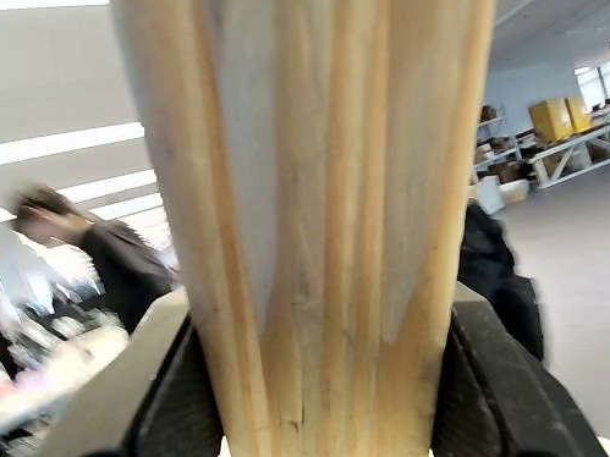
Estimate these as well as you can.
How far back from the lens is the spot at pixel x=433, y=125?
approx. 59 mm
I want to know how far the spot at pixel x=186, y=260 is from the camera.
approx. 63 mm
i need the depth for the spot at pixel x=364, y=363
approx. 65 mm
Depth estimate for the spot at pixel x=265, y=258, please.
approx. 62 mm
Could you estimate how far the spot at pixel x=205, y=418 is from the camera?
approx. 69 mm
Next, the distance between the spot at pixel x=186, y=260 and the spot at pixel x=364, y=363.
approx. 36 mm
